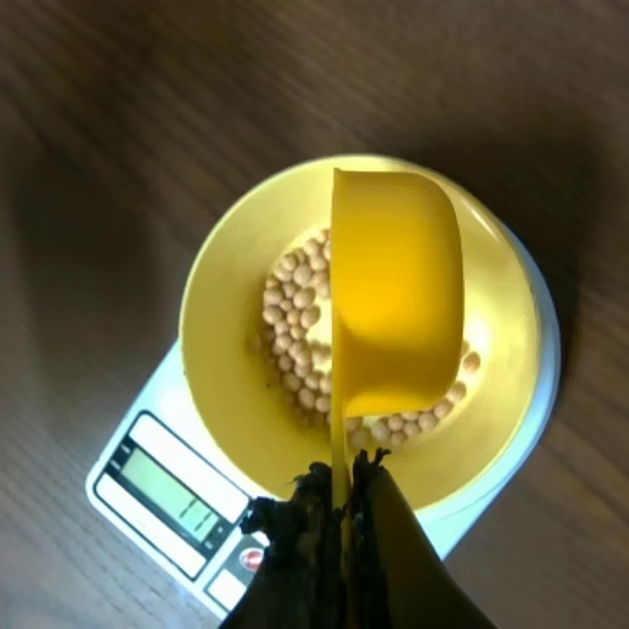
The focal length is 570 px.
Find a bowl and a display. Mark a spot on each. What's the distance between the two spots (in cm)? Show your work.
Bowl: at (441, 462), depth ≈ 19.7 cm
Display: at (145, 474), depth ≈ 26.9 cm
Difference across the image ≈ 12.8 cm
Depth difference = 26.9 − 19.7 = 7.2 cm
Total distance = √(difference across the image² + depth difference²) = √(12.8² + 7.2²) = 14.7 cm
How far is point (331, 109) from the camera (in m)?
0.271
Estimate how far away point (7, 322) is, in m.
0.302
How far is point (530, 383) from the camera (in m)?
0.172
